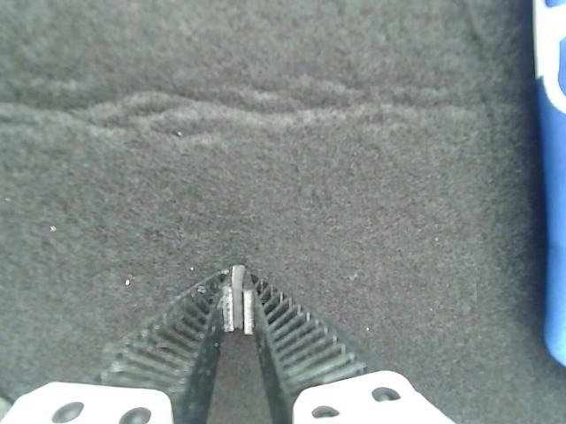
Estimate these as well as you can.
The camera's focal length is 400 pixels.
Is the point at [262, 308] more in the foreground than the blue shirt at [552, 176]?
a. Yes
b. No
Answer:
a. Yes
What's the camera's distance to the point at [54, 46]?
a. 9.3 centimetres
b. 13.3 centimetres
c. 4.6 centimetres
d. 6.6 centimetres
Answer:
b. 13.3 centimetres
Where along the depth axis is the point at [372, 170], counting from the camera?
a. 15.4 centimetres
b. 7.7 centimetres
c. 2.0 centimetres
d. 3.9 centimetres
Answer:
a. 15.4 centimetres
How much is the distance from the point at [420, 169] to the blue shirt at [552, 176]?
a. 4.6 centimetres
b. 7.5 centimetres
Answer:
a. 4.6 centimetres
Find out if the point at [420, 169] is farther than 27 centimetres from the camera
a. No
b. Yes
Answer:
a. No
